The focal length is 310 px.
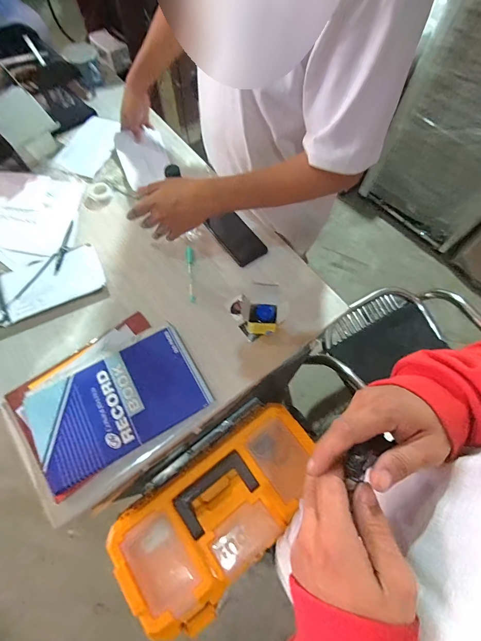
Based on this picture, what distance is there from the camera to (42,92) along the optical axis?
76.0 cm

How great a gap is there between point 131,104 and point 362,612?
0.978 m

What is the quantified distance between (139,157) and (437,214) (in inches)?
59.38

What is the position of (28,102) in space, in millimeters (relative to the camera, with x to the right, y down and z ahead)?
(-475, -489, 697)

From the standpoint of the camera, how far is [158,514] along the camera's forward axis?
58.4 centimetres

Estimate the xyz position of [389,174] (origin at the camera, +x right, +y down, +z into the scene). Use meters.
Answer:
(0.780, -0.764, 1.629)

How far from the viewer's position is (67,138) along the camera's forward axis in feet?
2.726

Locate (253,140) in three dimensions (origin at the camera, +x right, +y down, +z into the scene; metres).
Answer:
(0.022, -0.315, 0.544)

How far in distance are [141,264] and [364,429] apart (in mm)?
574

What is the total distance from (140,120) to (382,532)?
37.68 inches

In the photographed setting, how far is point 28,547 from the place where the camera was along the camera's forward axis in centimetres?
110.4

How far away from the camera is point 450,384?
27.3cm

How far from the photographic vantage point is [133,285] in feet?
2.170

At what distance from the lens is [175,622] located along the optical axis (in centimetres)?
52.7

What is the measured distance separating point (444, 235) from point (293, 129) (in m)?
1.493

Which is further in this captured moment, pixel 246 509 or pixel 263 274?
pixel 263 274

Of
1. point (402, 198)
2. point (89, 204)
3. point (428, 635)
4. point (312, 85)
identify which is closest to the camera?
point (428, 635)

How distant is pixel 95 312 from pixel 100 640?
119.2 cm

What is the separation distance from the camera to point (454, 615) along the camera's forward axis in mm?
197

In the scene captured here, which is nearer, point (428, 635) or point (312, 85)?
point (428, 635)

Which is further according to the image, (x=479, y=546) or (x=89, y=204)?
(x=89, y=204)

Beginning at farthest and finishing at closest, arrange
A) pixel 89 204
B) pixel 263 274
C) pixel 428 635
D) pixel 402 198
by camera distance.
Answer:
pixel 402 198 > pixel 89 204 > pixel 263 274 > pixel 428 635

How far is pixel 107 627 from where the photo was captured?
106.4 centimetres
